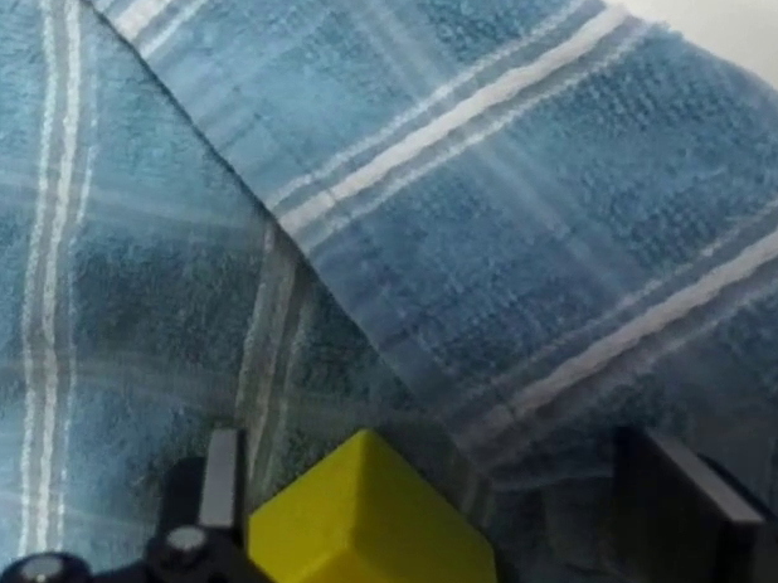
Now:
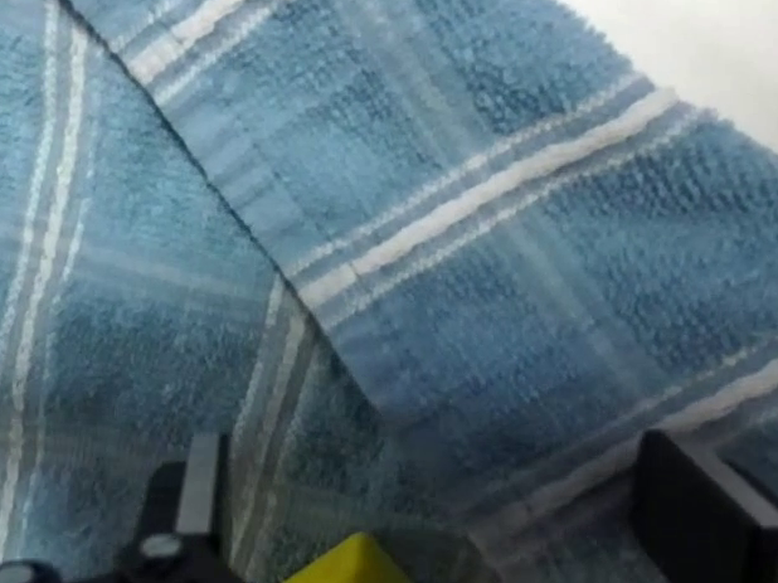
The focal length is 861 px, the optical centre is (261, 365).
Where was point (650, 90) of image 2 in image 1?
[600, 8]
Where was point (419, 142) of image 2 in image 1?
[389, 77]
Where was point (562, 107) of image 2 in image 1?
[517, 33]
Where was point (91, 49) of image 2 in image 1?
[82, 8]
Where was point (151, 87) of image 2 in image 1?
[136, 42]
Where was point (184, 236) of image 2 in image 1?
[183, 175]
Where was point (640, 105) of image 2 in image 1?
[591, 24]
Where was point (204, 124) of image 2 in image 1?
[187, 73]
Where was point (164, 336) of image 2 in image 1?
[173, 267]
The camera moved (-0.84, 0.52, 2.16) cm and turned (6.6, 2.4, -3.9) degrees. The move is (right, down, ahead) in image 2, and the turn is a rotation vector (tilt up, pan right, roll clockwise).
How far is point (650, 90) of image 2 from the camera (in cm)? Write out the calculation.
In image 1: (600, 8)
Lens distortion: small
Without the rotation = (600, 8) rotated by (-6.6, -2.4, 3.9) degrees = (566, 145)
Disparity in x = 566 − 650 = -84 px
Pixels from centre = 566 − 261 = 305 px
Depth = (focal length × move right − pixels from centre × move ahead) ÷ disparity = (861 × (-0.84) − 305 × 2.16) ÷ (-84) = (-723.24 − 658.8) ÷ (-84) = -1382.04 ÷ (-84) = 16.5 cm
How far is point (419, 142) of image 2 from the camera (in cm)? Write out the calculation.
In image 1: (389, 77)
Lens distortion: small
Without the rotation = (389, 77) rotated by (-6.6, -2.4, 3.9) degrees = (364, 193)
Disparity in x = 364 − 419 = -55 px
Pixels from centre = 364 − 261 = 103 px
Depth = (focal length × move right − pixels from centre × move ahead) ÷ disparity = (861 × (-0.84) − 103 × 2.16) ÷ (-55) = (-723.24 − 222.48) ÷ (-55) = -945.72 ÷ (-55) = 17.2 cm
